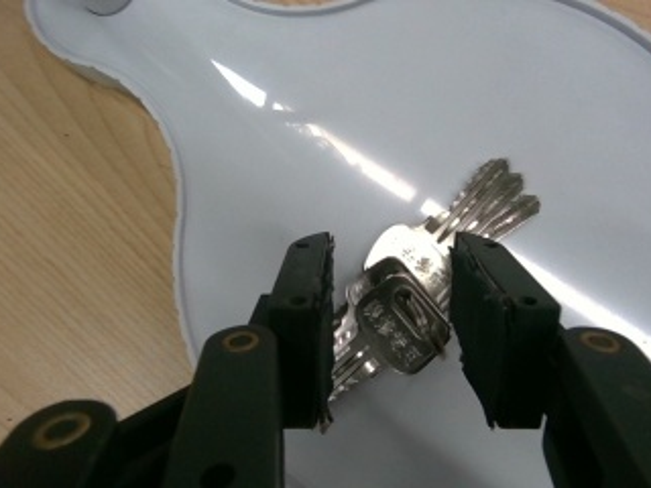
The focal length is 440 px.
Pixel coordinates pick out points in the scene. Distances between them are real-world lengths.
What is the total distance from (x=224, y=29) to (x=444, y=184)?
3.43 inches

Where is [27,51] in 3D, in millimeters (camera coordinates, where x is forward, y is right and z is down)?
(172, -111, -72)

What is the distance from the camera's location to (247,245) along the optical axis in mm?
138

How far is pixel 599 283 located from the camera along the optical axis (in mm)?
121

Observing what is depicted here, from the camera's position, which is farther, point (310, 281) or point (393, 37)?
point (393, 37)

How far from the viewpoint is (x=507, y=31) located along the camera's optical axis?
130 millimetres

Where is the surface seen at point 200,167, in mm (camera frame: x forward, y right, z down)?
(142, -39, -24)

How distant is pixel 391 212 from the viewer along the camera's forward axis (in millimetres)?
132

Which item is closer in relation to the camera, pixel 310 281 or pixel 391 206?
pixel 310 281

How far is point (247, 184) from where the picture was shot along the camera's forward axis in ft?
0.459

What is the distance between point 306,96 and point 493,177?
2.47 inches

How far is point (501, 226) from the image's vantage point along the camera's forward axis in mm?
125

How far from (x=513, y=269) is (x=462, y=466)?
7.0 centimetres

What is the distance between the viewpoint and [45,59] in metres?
0.171

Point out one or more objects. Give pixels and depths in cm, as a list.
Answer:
- white key stand [586,153]: 12.4 cm

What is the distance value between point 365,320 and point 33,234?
0.134 meters

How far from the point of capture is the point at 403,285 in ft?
0.317

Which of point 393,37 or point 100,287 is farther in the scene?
point 100,287
